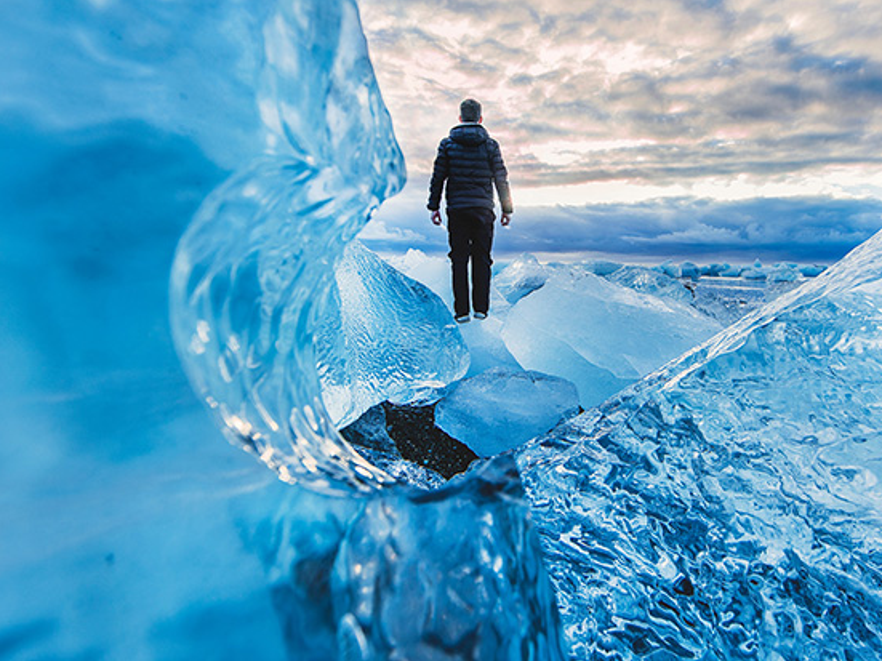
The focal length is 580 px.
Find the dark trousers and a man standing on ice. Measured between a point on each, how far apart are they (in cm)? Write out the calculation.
Dark trousers: at (471, 250), depth ~ 510.7 cm
Man standing on ice: at (469, 205), depth ~ 490.4 cm
Offset across the image ~ 35.5 cm
Depth offset = 510.7 - 490.4 = 20.3 cm
Distance = sqrt(offset across the image**2 + depth offset**2) = sqrt(35.5**2 + 20.3**2) = 40.9 cm
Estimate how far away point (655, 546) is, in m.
1.50
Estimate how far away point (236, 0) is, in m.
1.23
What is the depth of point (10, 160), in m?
1.09
